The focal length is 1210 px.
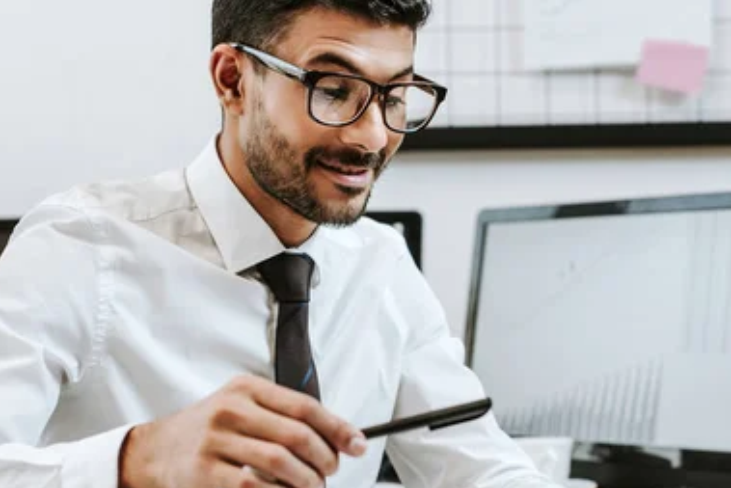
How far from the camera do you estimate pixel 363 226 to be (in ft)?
4.59

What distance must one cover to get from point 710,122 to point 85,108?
102 cm

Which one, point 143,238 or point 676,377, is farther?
point 676,377

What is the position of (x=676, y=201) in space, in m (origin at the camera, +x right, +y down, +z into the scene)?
(0.43, -0.06, 1.67)

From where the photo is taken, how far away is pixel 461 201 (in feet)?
6.44

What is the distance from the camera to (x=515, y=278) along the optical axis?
1806 mm

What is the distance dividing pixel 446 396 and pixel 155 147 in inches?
35.1

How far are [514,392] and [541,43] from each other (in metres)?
0.56

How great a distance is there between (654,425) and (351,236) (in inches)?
21.7

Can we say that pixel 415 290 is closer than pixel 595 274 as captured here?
Yes

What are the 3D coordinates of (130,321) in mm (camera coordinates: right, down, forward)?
(-219, 72, 1126)

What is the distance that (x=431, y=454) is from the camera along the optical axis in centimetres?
130

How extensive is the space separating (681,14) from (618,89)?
0.49 ft

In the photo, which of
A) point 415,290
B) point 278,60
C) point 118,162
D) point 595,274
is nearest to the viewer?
point 278,60

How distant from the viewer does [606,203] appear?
174 centimetres

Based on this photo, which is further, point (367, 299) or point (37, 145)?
point (37, 145)

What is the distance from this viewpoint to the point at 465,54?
77.0 inches

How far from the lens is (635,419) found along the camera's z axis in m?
1.65

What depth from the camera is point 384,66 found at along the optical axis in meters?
1.15

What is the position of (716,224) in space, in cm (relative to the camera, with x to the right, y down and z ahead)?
(48, -3, 163)

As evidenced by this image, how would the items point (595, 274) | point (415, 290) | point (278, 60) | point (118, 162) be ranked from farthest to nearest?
point (118, 162) > point (595, 274) > point (415, 290) > point (278, 60)

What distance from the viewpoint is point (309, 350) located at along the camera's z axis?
1.16 m

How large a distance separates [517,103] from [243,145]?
0.81 m
